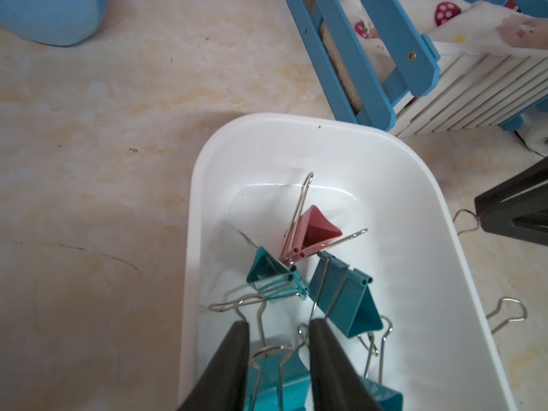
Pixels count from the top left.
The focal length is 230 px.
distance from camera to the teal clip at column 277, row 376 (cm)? 13.0 cm
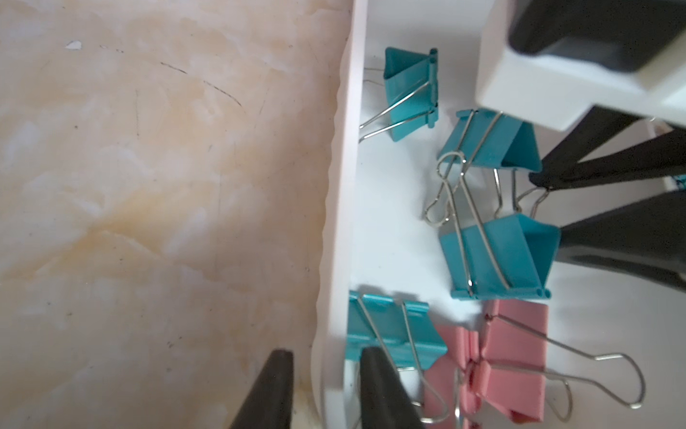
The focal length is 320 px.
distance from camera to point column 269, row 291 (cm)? 15.3 cm
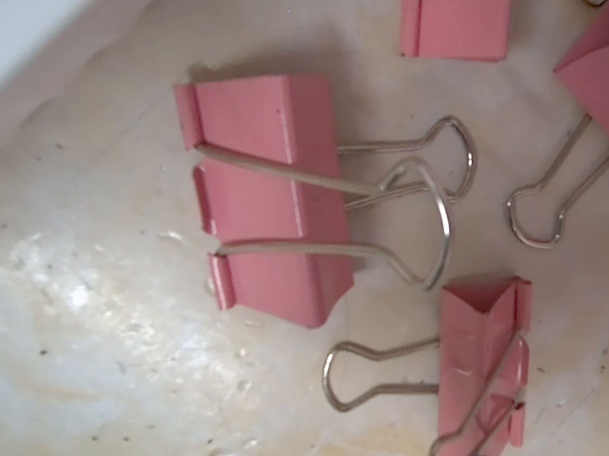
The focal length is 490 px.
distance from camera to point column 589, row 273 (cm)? 13.7 cm
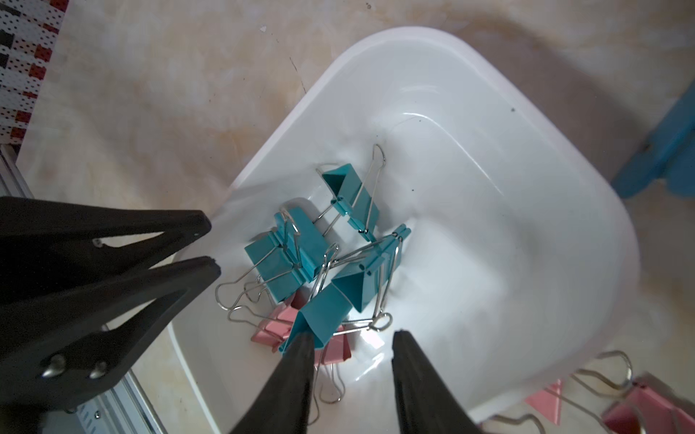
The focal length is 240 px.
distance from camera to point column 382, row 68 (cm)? 13.8 cm
